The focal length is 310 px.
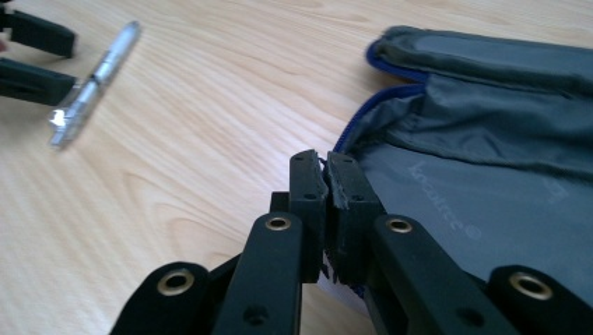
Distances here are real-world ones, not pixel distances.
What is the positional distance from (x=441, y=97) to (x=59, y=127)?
23.9 cm

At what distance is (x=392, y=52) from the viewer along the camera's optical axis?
0.193m

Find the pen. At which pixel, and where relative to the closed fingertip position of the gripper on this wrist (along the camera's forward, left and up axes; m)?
(94, 80), offset (0.108, 0.156, 0.070)

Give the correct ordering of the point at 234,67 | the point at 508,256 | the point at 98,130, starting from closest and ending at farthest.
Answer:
the point at 508,256 < the point at 98,130 < the point at 234,67

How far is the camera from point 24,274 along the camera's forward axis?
144mm

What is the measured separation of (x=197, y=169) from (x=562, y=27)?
293mm

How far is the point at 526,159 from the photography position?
0.164 metres

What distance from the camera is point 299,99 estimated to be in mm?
205

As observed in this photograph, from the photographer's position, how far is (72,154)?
18.9cm

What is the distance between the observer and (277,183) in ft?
0.542

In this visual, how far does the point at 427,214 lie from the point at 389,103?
0.065m

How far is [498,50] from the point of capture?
184 millimetres

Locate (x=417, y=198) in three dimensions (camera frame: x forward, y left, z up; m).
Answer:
(0.156, -0.062, -0.016)

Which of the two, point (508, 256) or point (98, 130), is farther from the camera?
point (98, 130)

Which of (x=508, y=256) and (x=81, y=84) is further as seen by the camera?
(x=81, y=84)

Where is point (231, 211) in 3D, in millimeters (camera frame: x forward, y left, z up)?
(157, 33, -23)

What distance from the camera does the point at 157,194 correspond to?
0.544ft

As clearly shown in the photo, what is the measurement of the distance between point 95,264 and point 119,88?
13.7 centimetres
